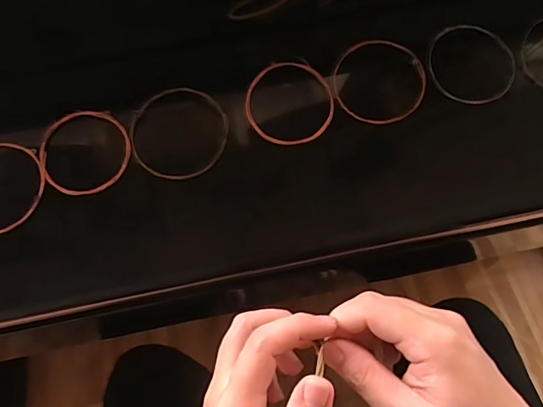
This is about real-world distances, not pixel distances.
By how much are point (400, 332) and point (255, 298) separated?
34.45 inches

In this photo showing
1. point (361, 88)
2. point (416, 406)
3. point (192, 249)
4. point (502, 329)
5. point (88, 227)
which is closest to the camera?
point (416, 406)

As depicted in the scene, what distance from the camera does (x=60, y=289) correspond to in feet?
7.02

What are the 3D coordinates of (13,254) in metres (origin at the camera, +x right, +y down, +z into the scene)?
(-1.138, 0.227, 1.987)

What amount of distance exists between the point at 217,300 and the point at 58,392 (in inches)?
16.04

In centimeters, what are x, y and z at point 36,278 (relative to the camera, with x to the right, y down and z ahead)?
(-106.8, 33.8, 204.3)

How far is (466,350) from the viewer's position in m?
0.22

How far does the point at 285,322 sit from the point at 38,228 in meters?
2.06

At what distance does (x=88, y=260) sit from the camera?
2.15 m

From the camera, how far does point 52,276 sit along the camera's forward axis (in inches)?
82.47

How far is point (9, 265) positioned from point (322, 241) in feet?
4.64

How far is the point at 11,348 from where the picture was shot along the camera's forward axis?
106.1cm

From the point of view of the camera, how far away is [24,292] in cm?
203.9

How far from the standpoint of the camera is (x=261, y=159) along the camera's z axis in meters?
1.46

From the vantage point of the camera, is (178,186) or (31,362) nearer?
(31,362)

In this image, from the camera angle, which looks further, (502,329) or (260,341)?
(502,329)

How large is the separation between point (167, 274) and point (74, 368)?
90.8cm

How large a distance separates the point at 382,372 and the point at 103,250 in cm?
210.6

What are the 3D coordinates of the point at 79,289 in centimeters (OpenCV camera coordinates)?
(-91.6, 40.8, 214.6)

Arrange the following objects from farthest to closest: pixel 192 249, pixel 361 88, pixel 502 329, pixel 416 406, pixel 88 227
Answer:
pixel 88 227 → pixel 192 249 → pixel 361 88 → pixel 502 329 → pixel 416 406

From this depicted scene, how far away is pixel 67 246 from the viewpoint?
6.826 feet

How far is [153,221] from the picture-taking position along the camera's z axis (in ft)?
6.33

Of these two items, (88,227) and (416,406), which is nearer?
(416,406)
